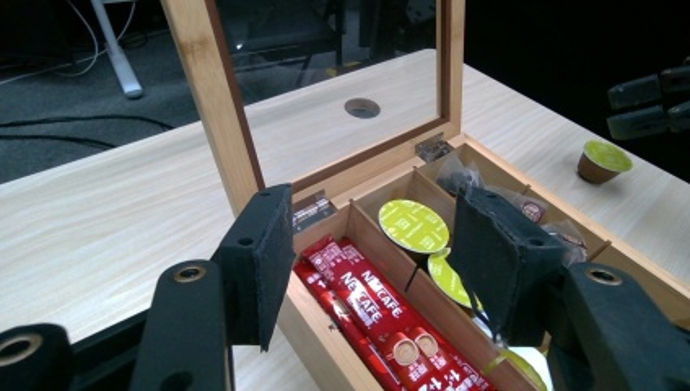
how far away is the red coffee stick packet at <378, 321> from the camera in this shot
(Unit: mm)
about 221 mm
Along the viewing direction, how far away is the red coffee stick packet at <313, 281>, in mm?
about 250 mm
